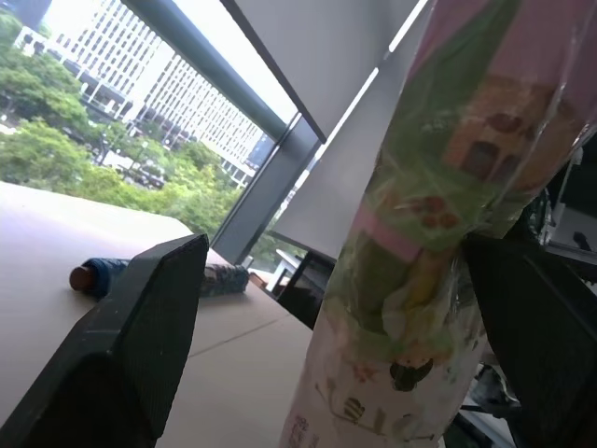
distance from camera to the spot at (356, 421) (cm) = 10.2
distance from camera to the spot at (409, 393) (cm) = 9.9
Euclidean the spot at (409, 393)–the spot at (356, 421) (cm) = 1.7
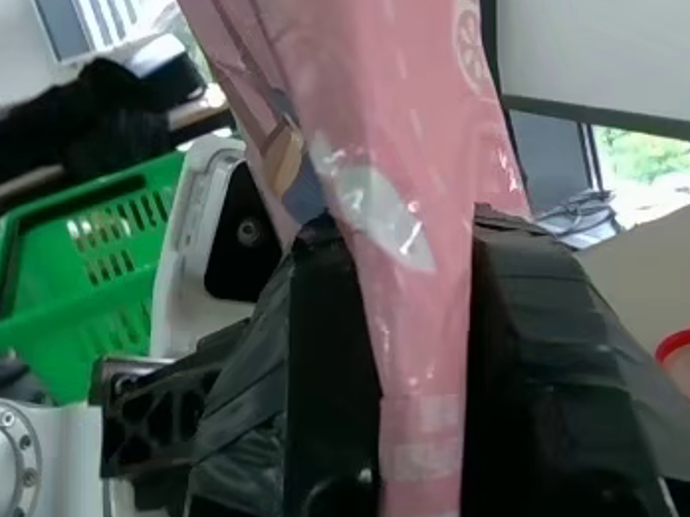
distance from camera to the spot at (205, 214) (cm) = 22.1
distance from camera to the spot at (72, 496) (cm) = 26.0
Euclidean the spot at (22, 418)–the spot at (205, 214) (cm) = 11.4
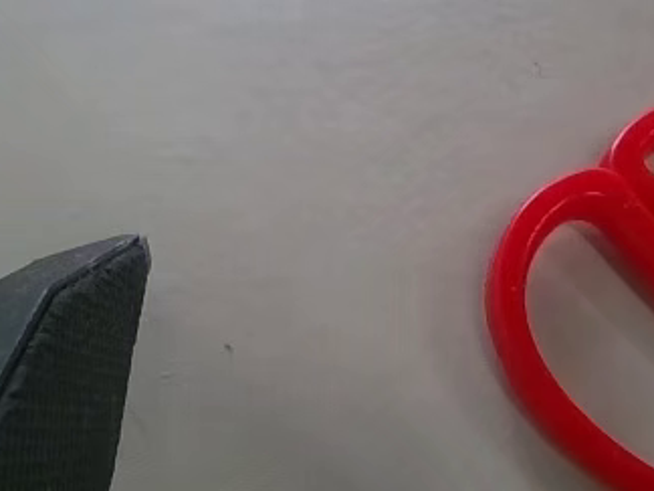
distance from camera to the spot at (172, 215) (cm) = 13.5
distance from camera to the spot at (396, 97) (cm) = 15.4
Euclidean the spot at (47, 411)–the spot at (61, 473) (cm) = 0.6
